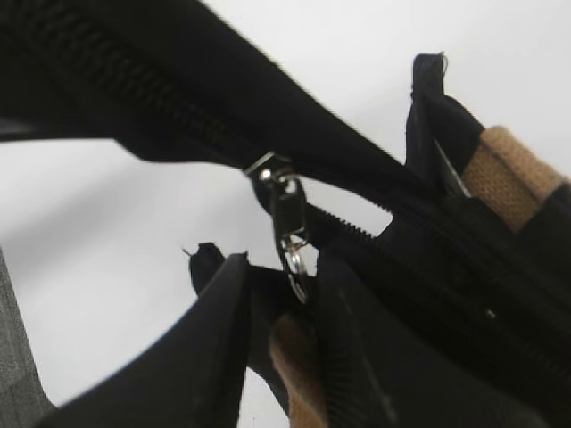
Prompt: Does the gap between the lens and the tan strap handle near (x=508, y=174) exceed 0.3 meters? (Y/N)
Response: N

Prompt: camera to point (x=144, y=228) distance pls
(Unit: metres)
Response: 0.352

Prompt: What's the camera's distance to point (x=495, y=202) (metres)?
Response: 0.145

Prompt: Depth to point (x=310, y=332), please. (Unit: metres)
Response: 0.114

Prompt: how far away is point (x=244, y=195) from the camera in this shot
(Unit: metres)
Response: 0.342

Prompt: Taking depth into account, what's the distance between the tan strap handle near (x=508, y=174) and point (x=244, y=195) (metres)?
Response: 0.229

